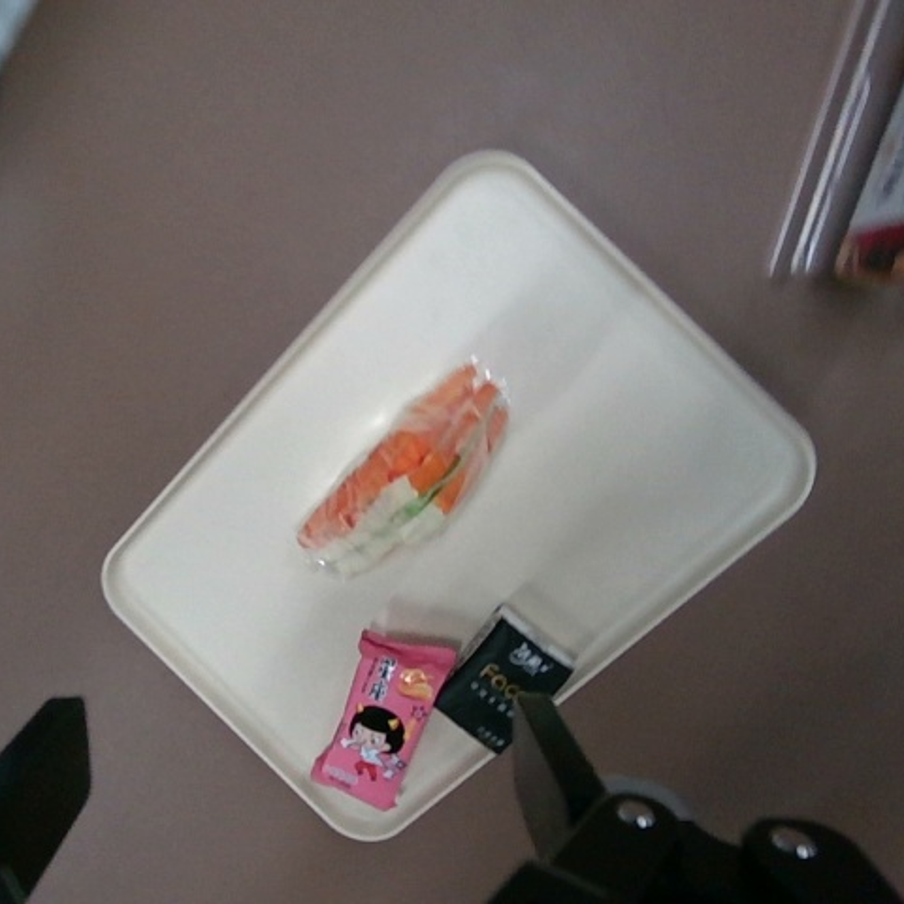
Q: Verify: width of the sandwich @ 407,473 > 4in?
A: no
Q: What's the end-to-end length of the cream tray @ 628,454?
A: 15.1in
Q: closer to camera: the cream tray @ 628,454 or the sandwich @ 407,473?
A: the sandwich
Q: Tell me the width of the cream tray @ 628,454 in the real world.
A: 10.6in
